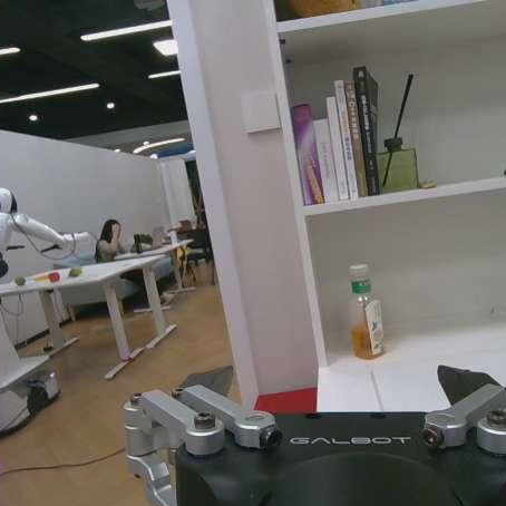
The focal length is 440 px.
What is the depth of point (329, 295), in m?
1.162
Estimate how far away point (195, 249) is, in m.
6.026
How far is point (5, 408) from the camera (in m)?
2.502
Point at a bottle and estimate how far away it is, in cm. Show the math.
Position in the image: (365, 309)
Edges: (359, 264), (369, 358)
Span in pixels = √((369 − 359)² + (358 − 264)²) = 95 px
True span ≈ 20.6 cm
Depth = focal length × true span ÷ span in pixels = 440 × 20.6 ÷ 95 = 95.4 cm
